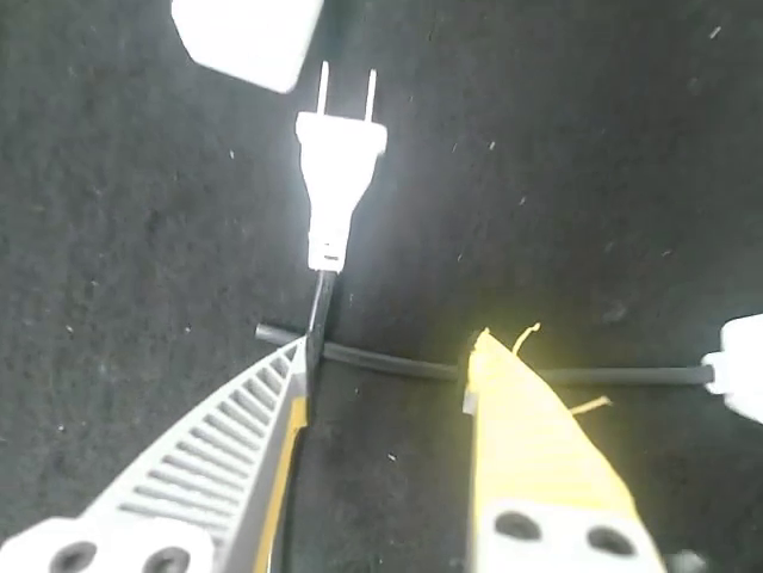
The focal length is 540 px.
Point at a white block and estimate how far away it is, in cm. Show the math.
Location: (252, 36)
Opposite edges: (185, 47), (308, 47)
Size in the image = 308 − 185 = 123 px
True size ≈ 3.2 cm
Depth = focal length × true size / size in the image = 540 × 3.2 / 123 = 14.0 cm
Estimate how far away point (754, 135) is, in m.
0.17
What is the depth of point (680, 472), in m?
0.16
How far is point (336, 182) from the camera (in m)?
0.14
